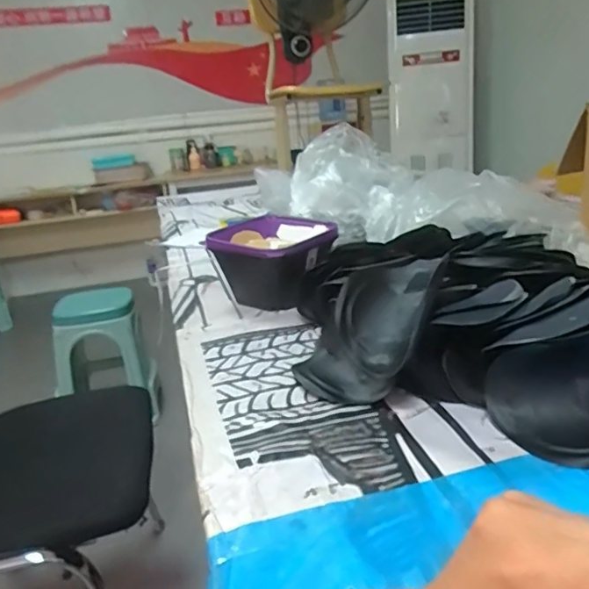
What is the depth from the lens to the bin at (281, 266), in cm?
91.9
